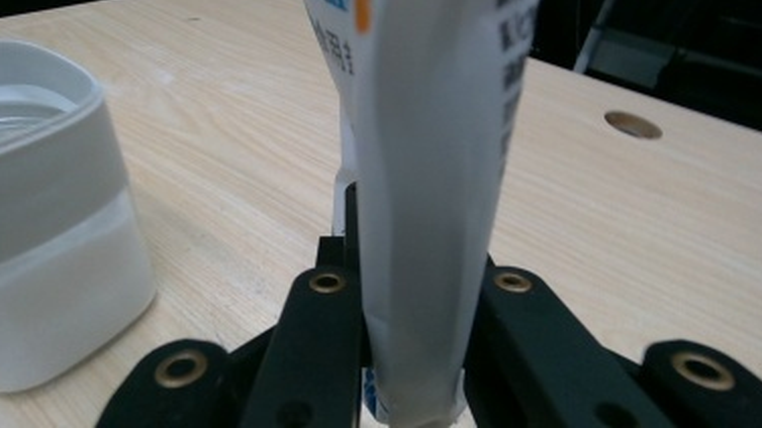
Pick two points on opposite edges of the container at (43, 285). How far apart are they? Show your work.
Actual size ~ 12.3 cm
Edge pixels: (42, 49), (42, 382)
Size in the image = 382 - 49 = 333 px
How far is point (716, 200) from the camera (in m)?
0.313
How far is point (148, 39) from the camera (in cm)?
42.5
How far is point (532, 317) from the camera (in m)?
0.066
